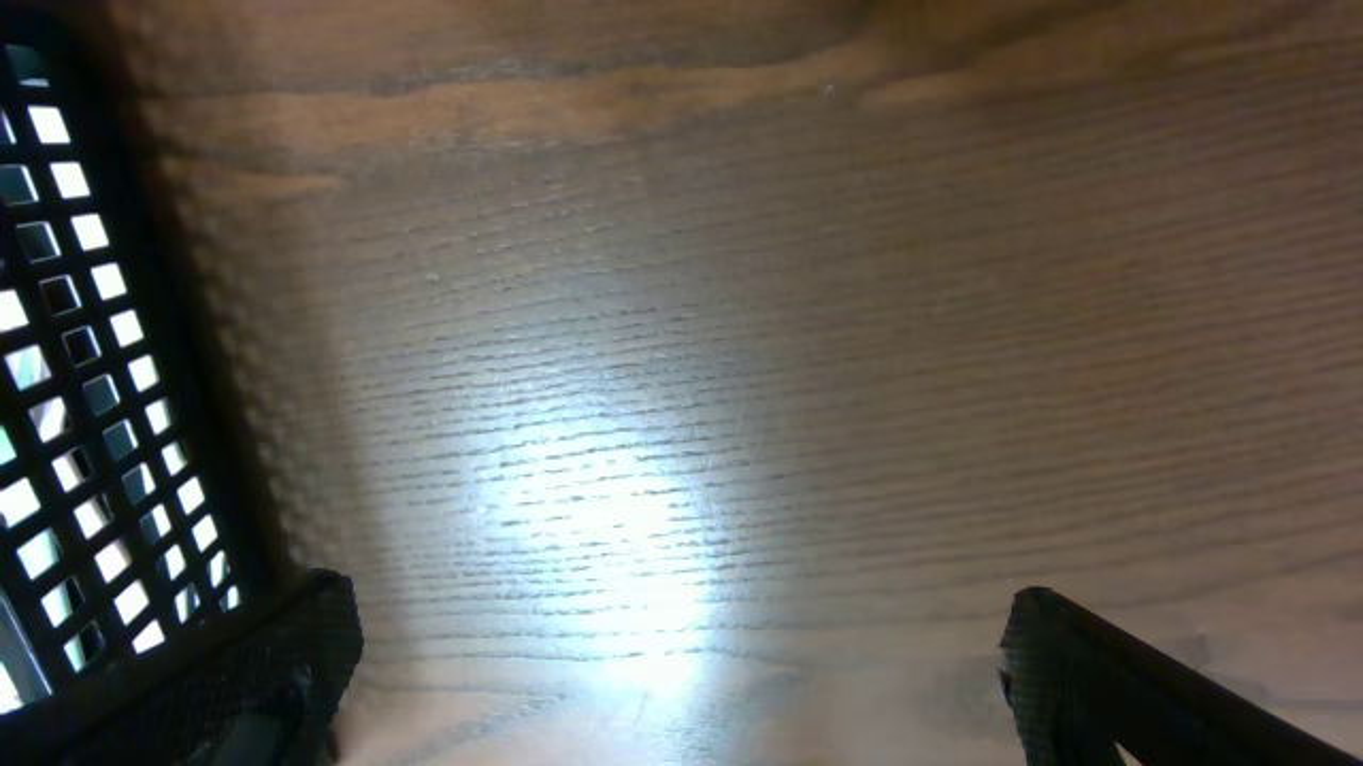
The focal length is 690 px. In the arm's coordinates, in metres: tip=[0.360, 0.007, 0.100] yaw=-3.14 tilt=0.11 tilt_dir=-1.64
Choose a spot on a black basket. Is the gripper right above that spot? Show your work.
Black basket: pixel (135, 556)
Where the gripper would land: (674, 377)
Gap right in the image ~ -0.136 m
Gap up in the image ~ -0.035 m
Image right, in the arm's axes = (cos(yaw), sin(yaw)) = (cos(-3.14), sin(-3.14)) = (-1.000, -0.002)
Image up, in the arm's axes = (-sin(yaw), cos(yaw)) = (0.002, -1.000)
Move = gap right * image right + gap up * image up = -0.136 * (-1.000, -0.002) + (-0.035) * (0.002, -1.000) = (0.136, 0.035) m
New position = tip + move = (0.360, 0.007) + (0.136, 0.035) = (0.496, 0.042) m
Length of the move = sqrt(0.136**2 + 0.035**2) = 0.140 m
Lined up (within 0.02 m)? 0.140 >= 0.02, so no
